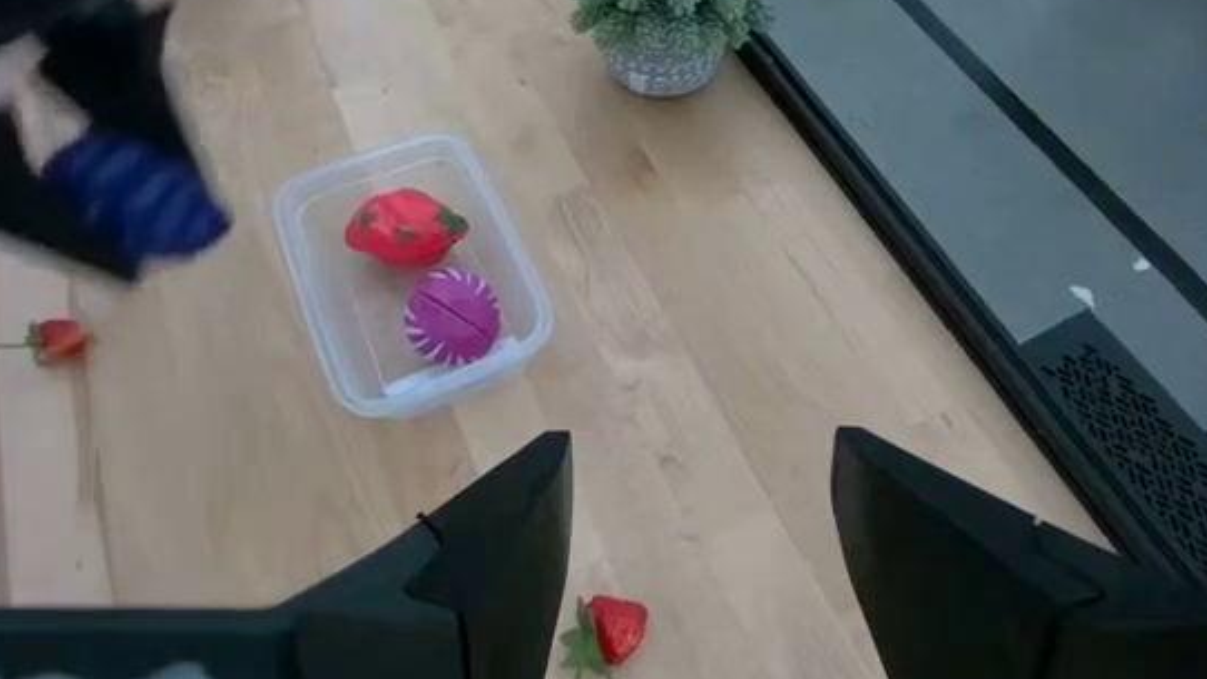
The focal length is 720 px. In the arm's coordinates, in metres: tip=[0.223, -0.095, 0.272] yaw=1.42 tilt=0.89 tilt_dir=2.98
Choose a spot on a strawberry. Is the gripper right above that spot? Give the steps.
Strawberry: pixel (611, 631)
Spot straight below the gripper: (645, 668)
Offset right in the image ≈ -0.017 m
Offset up in the image ≈ 0.014 m
Image right, in the arm's axes = (cos(yaw), sin(yaw)) = (cos(1.42), sin(1.42)) = (0.150, 0.989)
Image up, in the arm's axes = (-sin(yaw), cos(yaw)) = (-0.989, 0.150)
Move = offset right × image right + offset up × image up = -0.017 × (0.150, 0.989) + 0.014 × (-0.989, 0.150) = (-0.016, -0.015) m
Goal = tip + move = (0.223, -0.095) + (-0.016, -0.015) = (0.207, -0.110) m
Length of the move = √((-0.016)² + (-0.015)²) = 0.022 m
Lined up (within 0.02 m)? 0.022 ≥ 0.02, so no
